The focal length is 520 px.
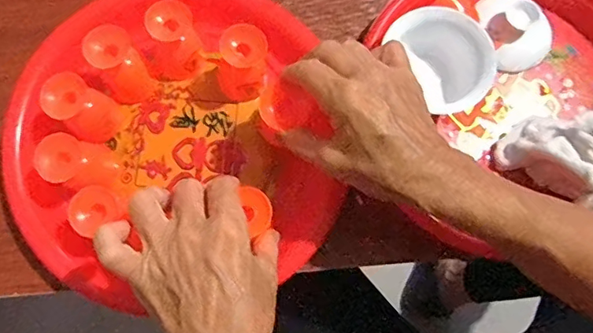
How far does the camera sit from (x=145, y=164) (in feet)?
1.327

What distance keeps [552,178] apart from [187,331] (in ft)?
0.949

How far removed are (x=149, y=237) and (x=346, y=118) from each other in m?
0.133

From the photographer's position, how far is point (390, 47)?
348 millimetres

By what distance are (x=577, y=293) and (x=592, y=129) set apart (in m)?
0.122

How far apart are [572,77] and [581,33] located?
0.039m

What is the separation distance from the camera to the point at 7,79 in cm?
41.5

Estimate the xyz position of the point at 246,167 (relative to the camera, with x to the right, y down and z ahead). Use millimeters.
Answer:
(-40, 1, 409)

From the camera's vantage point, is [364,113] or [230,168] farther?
[230,168]

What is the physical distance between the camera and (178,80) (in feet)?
1.368

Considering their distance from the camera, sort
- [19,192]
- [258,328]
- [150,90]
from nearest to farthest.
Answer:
[258,328], [19,192], [150,90]

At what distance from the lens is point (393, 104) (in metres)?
0.306

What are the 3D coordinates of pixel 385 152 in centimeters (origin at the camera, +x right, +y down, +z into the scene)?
(5.0, -0.8, 29.9)

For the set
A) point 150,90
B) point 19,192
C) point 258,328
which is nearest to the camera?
point 258,328

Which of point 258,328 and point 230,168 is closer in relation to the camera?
point 258,328

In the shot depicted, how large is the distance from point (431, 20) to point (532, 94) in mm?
115

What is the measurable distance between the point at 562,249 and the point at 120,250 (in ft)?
0.835

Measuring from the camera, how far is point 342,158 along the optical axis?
1.022ft

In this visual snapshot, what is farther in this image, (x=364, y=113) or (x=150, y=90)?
(x=150, y=90)

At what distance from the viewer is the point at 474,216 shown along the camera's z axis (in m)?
0.301

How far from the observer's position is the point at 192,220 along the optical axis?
30.1cm

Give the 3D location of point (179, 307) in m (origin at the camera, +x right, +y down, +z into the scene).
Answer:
(-0.065, 0.078, 0.284)

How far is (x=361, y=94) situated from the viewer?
0.296 meters
